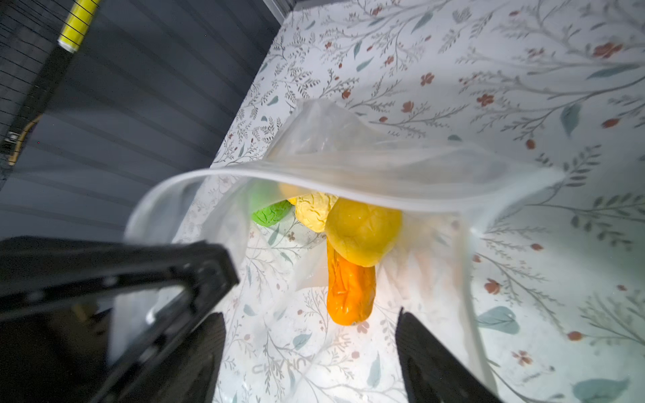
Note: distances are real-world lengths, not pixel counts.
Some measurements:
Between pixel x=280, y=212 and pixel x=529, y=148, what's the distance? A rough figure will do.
About 0.28 m, straight-line.
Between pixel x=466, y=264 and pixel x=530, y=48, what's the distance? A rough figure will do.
About 0.22 m, straight-line.
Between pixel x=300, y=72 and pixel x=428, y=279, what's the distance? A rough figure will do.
About 0.40 m, straight-line.
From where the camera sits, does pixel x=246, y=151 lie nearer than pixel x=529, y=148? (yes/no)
no
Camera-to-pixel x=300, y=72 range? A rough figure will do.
The depth is 0.45 m.
